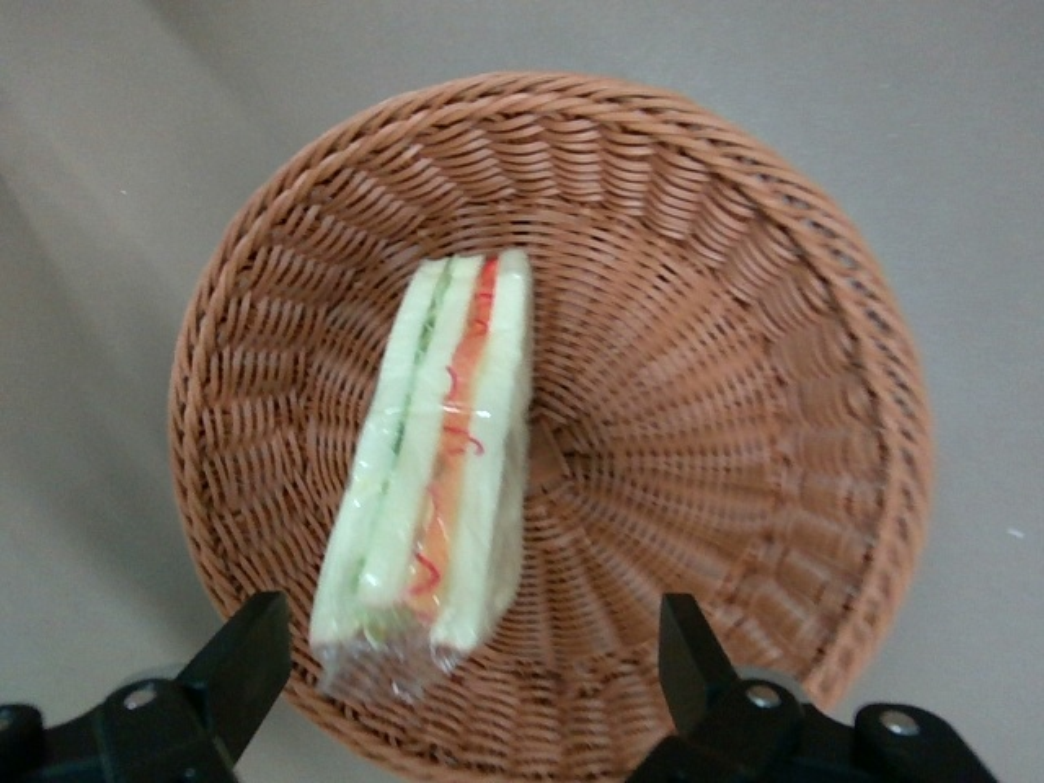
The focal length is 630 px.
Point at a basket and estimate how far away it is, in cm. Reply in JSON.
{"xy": [734, 376], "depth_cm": 26.1}
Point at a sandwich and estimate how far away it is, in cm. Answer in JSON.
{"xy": [444, 465], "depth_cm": 20.1}
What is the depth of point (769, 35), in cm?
24.7
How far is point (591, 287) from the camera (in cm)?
26.1
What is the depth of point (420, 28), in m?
0.267
